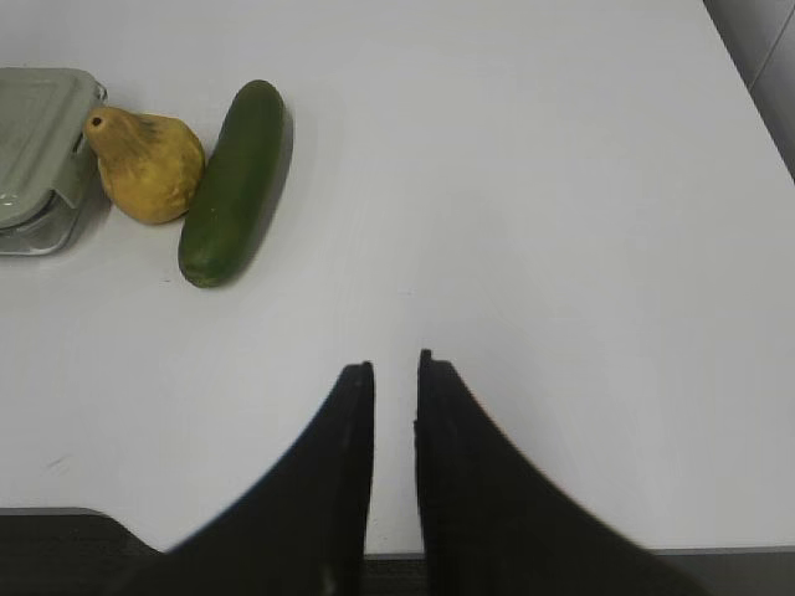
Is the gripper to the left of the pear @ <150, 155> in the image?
No.
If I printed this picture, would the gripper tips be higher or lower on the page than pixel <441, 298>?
The gripper tips are lower in the picture.
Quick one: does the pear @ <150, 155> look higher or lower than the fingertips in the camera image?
In the camera image, the pear @ <150, 155> appears higher than the fingertips.
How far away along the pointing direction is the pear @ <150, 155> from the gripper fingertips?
For the fingertips to be even with the pear @ <150, 155>, the arm must advance 0.282 m.
